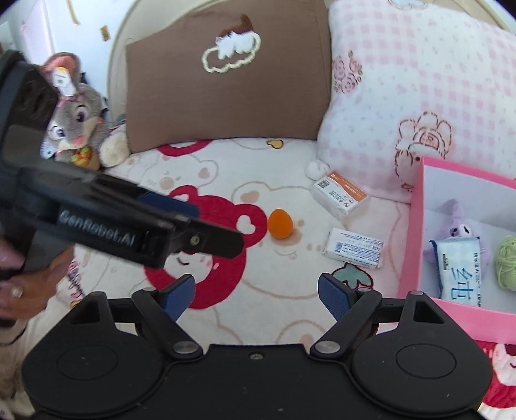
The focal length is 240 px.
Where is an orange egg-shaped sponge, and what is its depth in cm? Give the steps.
Location: (281, 224)
Edge pixels: (274, 210), (285, 238)
Apparent size = √((285 - 274)² + (238 - 210)²) = 30 px
Real size ≈ 4.7 cm
Distance = focal length · real size / apparent size = 240 · 4.7 / 30 = 37.6 cm
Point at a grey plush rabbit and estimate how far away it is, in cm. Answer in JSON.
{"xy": [76, 120], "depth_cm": 46.3}
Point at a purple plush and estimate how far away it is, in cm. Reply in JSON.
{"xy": [460, 226], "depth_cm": 25.2}
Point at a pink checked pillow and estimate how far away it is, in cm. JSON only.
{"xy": [419, 81], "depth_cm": 25.9}
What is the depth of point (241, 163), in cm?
49.3
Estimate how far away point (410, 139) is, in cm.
29.8
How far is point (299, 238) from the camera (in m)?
0.37
